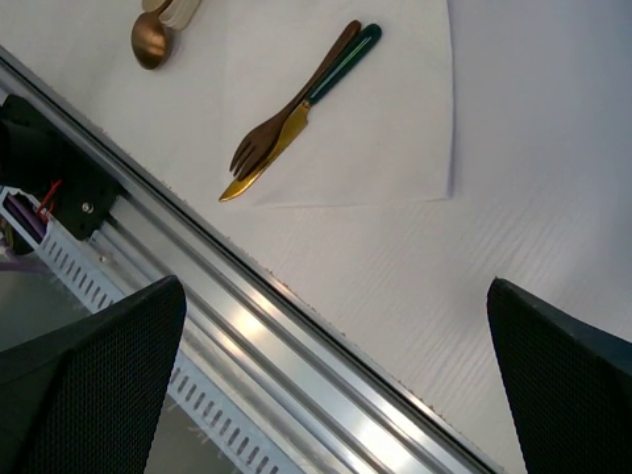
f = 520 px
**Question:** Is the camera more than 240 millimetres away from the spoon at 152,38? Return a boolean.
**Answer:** True

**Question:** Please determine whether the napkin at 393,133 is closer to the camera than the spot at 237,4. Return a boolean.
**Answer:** True

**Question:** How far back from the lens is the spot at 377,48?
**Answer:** Approx. 402 millimetres.

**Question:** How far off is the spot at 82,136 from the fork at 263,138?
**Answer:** Approx. 221 millimetres.

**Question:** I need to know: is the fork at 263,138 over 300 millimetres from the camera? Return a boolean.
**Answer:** True

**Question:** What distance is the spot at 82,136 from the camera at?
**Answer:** Approx. 536 millimetres.

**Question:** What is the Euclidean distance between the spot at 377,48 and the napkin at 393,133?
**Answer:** Approx. 72 millimetres.

